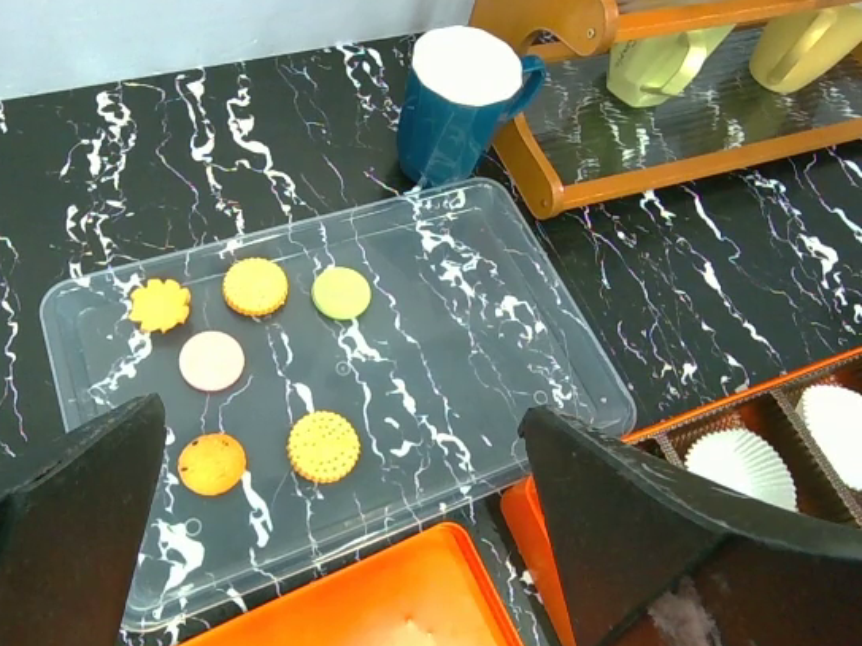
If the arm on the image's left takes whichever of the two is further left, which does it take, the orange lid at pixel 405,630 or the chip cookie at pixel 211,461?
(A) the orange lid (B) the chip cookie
(B) the chip cookie
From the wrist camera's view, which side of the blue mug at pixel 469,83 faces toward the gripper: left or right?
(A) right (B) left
(B) left
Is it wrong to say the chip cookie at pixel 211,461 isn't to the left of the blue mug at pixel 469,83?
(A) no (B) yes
(B) yes
